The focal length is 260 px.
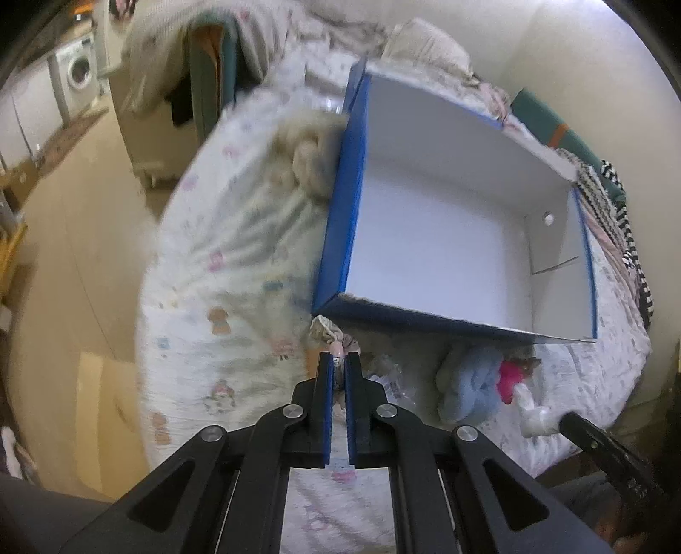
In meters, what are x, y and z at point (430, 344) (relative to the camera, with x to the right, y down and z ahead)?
(0.100, 0.058, 0.265)

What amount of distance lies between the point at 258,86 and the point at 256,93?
2.38 inches

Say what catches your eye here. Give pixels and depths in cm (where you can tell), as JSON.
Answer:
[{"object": "blue box", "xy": [340, 204]}, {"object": "bed", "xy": [221, 272], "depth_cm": 24.3}, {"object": "beige plush", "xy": [307, 149], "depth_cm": 27.8}]

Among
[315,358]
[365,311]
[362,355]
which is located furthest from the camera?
[362,355]

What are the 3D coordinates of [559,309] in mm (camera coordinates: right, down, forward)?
(313, 27, 272)

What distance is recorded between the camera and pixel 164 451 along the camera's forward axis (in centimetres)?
14.4

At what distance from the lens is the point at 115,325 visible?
0.601m

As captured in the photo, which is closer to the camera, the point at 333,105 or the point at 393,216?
the point at 393,216

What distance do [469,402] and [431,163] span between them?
289mm

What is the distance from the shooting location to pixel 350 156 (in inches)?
8.11

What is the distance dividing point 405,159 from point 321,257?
0.587 feet

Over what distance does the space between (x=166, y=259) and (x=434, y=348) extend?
0.306 metres

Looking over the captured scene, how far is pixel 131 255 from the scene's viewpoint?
2.309 feet

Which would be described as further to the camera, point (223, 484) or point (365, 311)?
point (365, 311)

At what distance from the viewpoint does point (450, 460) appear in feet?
0.207

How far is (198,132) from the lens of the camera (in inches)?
17.25

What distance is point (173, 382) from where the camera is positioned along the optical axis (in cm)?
17.9

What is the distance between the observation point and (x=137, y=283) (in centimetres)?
67.5
